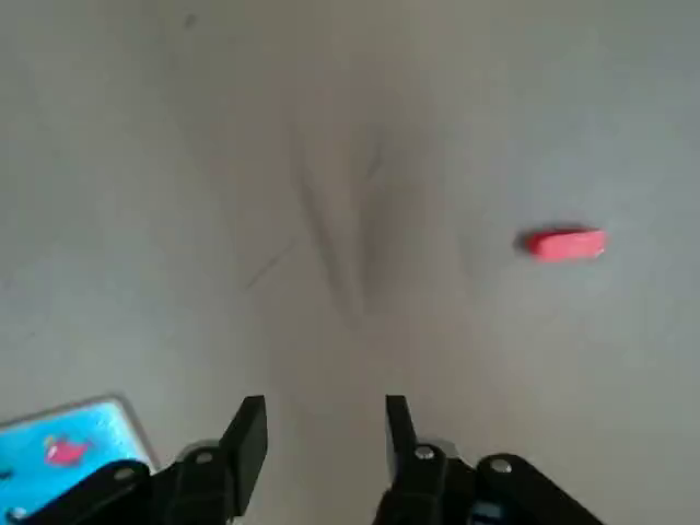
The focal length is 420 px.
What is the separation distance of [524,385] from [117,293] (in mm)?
223

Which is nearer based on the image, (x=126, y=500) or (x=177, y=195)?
(x=126, y=500)

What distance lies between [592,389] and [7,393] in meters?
0.321

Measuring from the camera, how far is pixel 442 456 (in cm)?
10.5

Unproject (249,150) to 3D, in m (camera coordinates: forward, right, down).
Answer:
(0.199, -0.048, -0.054)

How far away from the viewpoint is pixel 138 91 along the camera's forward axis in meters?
0.190

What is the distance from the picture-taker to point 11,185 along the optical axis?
0.648ft

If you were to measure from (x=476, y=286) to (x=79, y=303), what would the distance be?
0.204 metres

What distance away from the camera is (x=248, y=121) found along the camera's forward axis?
196mm

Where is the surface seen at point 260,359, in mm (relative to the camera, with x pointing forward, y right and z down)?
(226, -48, 51)

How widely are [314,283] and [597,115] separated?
0.525ft

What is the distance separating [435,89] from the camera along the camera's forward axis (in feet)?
0.641

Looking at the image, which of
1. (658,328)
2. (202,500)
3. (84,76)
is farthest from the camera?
(658,328)

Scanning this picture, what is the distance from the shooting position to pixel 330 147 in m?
0.200

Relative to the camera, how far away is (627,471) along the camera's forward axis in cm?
25.4

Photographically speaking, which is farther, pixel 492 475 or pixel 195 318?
pixel 195 318

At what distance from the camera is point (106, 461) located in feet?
0.773

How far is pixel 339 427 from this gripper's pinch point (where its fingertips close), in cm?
9.1

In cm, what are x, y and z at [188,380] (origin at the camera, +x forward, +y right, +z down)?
(22.8, -8.8, 6.2)

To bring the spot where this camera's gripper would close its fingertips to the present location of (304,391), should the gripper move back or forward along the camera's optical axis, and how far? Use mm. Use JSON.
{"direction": "forward", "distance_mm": 76}

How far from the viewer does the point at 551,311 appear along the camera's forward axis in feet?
0.743

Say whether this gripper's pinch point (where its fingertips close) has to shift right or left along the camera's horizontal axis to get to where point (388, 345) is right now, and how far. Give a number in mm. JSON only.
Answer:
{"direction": "right", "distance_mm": 28}

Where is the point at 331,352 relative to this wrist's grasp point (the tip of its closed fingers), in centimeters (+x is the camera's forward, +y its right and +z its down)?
(7.1, -0.2, -0.7)

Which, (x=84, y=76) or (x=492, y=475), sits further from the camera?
(x=84, y=76)

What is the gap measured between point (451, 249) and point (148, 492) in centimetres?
16.4

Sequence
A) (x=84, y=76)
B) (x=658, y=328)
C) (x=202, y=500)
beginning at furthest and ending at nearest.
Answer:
1. (x=658, y=328)
2. (x=84, y=76)
3. (x=202, y=500)

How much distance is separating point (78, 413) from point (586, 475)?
0.296 meters
